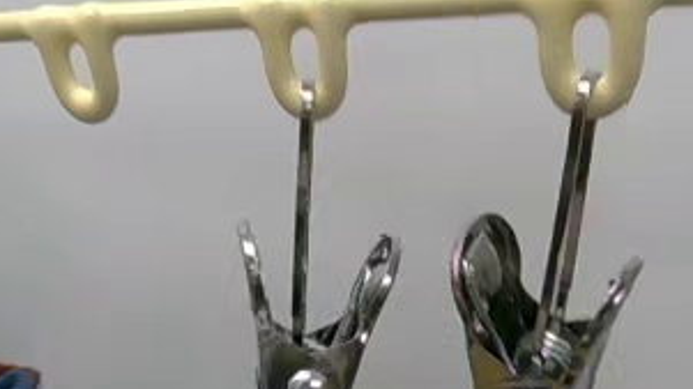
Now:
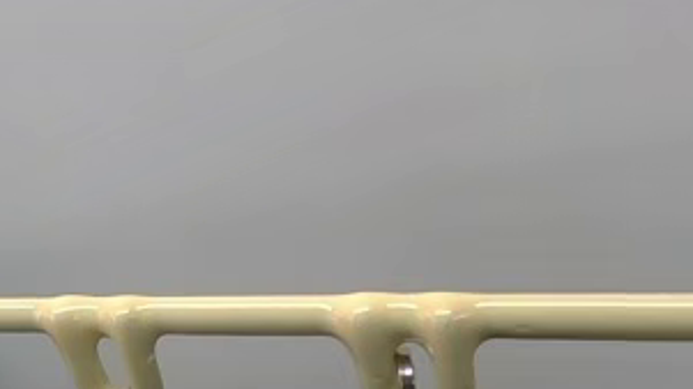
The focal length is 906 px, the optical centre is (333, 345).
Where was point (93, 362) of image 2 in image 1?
moved
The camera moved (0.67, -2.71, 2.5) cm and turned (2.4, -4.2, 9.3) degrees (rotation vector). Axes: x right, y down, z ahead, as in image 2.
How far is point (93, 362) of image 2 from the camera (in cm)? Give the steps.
Match in image 1: it moved, so can't triangulate
Depth by eye ≈ 12.6 cm
